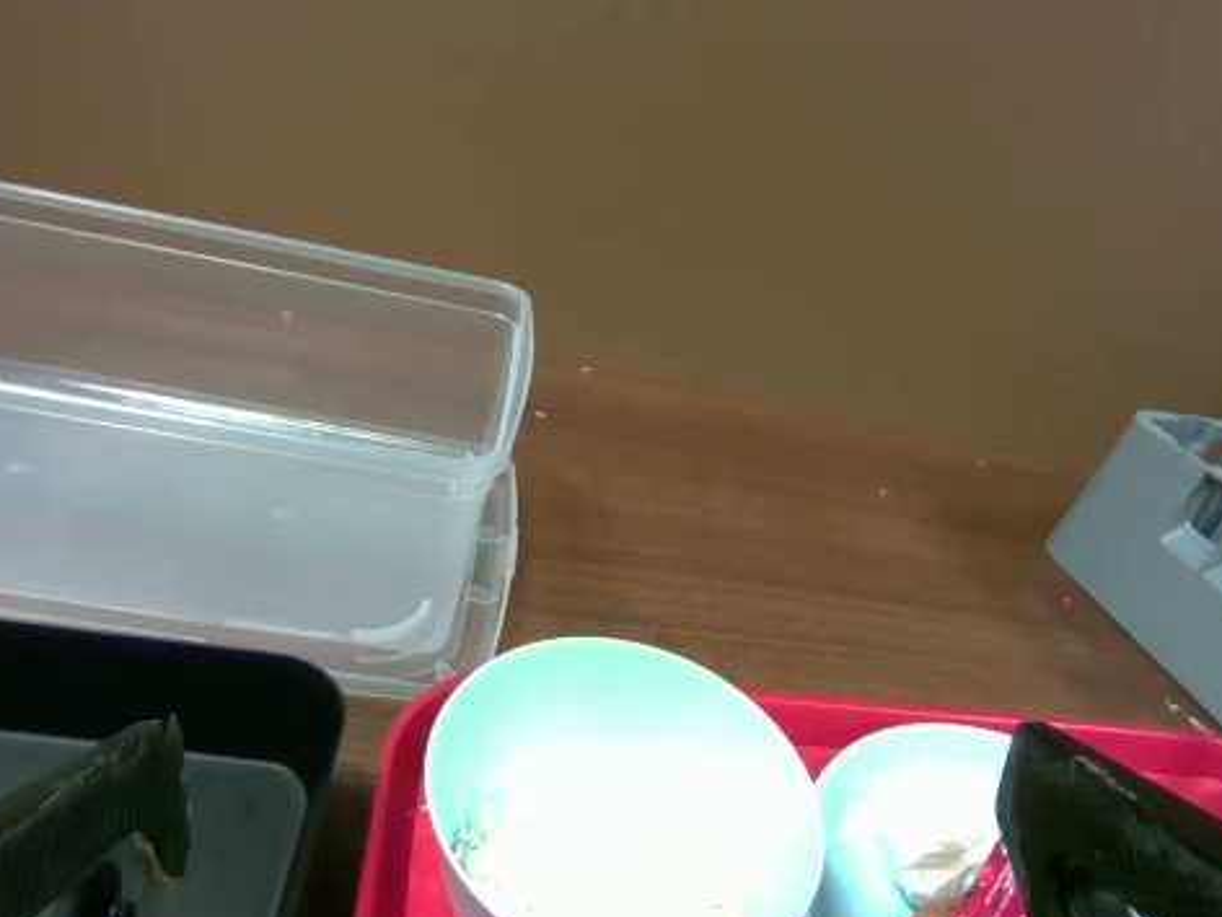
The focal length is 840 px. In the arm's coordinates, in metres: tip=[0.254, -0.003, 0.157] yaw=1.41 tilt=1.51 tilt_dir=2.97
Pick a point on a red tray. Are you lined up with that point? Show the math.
Red tray: pixel (1210, 768)
Where the gripper would land if lowered vertically: below the image
Offset right in the image: about 0.320 m
Offset up in the image: about 0.197 m
Image right, in the arm's axes = (cos(yaw), sin(yaw)) = (cos(1.41), sin(1.41)) = (0.160, 0.987)
Image up, in the arm's axes = (-sin(yaw), cos(yaw)) = (-0.987, 0.160)
Move = offset right * image right + offset up * image up = 0.320 * (0.160, 0.987) + 0.197 * (-0.987, 0.160) = (-0.143, 0.347) m
New position = tip + move = (0.254, -0.003) + (-0.143, 0.347) = (0.111, 0.344) m
Distance to move = sqrt((-0.143)^2 + 0.347^2) = 0.375 m
Lined up (within 0.02 m)? 0.375 >= 0.02, so no
